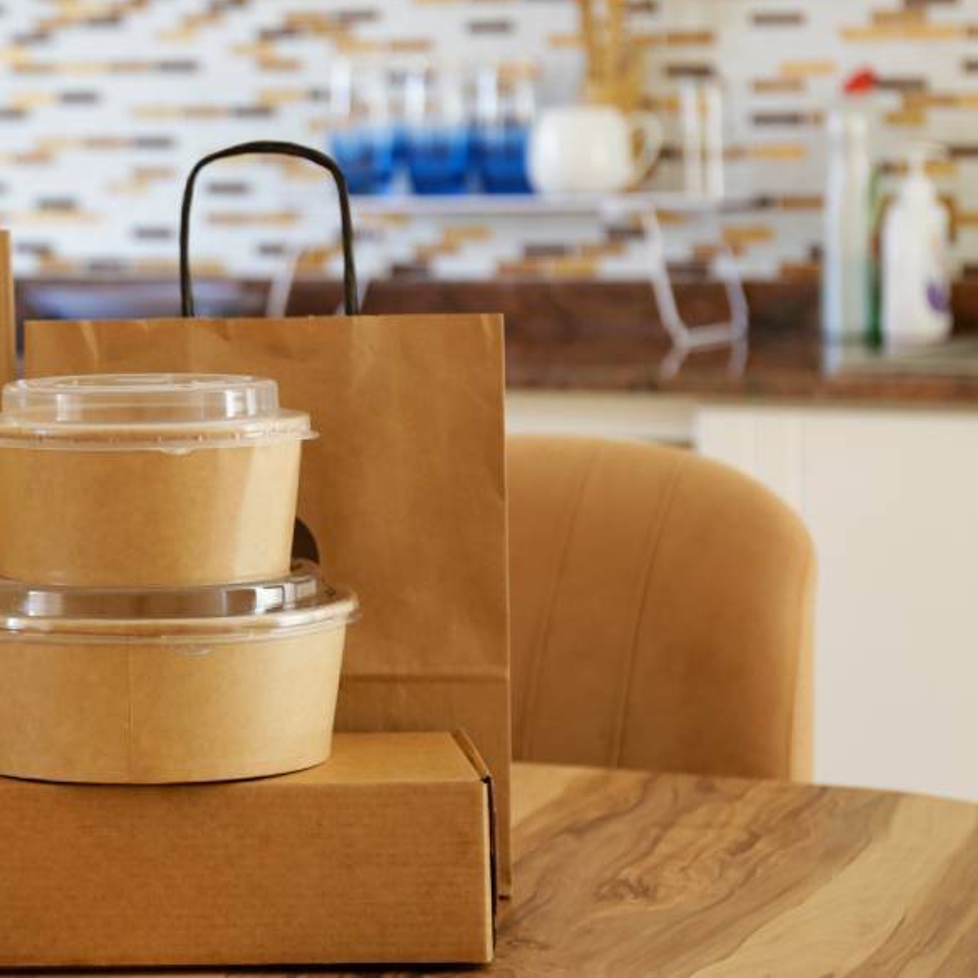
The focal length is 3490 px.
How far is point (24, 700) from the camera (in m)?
1.232
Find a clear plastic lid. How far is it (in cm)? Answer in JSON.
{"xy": [136, 609], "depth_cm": 122.4}
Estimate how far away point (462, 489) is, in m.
1.312
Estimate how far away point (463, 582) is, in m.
1.318
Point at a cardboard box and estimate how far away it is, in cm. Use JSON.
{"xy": [182, 866], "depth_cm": 123.7}
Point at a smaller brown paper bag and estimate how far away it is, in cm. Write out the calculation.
Location: (369, 482)
Opposite edges: (188, 178), (509, 879)
Apparent size = sqrt((509 - 188)**2 + (879 - 178)**2) = 771 px
Real size ~ 29.0 cm
Depth = focal length * real size / apparent size = 3490 * 29.0 / 771 = 131.3 cm
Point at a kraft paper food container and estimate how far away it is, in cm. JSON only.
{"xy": [141, 678], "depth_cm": 121.4}
